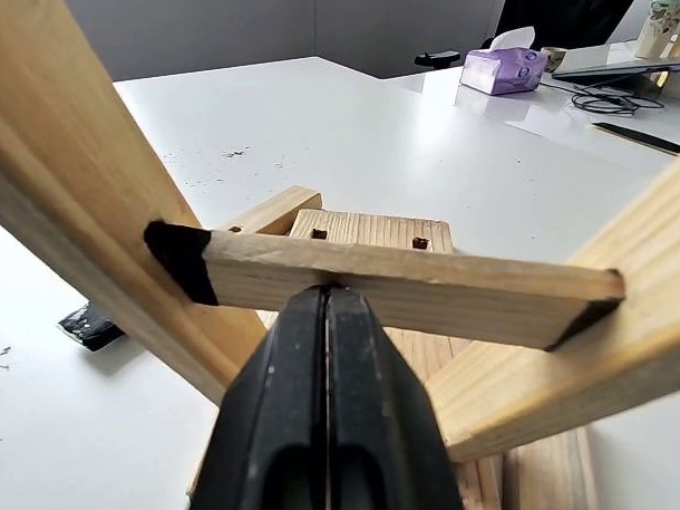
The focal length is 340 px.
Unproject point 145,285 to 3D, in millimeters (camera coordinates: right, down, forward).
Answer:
(-54, 8, 93)

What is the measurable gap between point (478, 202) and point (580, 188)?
0.425 feet

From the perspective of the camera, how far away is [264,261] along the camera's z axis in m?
0.094

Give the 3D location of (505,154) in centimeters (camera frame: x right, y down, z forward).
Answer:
(22.2, -13.4, 46.7)

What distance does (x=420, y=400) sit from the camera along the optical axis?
63mm

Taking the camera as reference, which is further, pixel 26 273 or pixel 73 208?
pixel 26 273

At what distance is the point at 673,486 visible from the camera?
161 millimetres

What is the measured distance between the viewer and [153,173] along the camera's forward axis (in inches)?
3.94

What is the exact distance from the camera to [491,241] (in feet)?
1.040

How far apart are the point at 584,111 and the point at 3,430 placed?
32.47 inches

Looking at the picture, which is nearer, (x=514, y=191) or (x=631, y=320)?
(x=631, y=320)

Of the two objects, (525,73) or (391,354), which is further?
(525,73)

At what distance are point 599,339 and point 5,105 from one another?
141 mm

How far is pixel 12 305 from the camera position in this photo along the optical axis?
248 millimetres

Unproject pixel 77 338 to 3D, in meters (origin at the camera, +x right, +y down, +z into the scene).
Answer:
(-0.163, 0.052, 0.206)

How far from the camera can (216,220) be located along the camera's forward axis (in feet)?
1.111

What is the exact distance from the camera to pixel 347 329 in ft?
0.245

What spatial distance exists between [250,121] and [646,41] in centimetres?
109.9

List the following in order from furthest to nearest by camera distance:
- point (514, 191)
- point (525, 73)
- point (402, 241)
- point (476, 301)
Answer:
point (525, 73)
point (514, 191)
point (402, 241)
point (476, 301)

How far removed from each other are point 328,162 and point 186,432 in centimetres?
34.8

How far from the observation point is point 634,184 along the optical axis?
1.331 ft

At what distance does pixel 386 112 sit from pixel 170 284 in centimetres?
56.6

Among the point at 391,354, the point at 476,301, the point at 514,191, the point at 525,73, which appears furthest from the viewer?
the point at 525,73
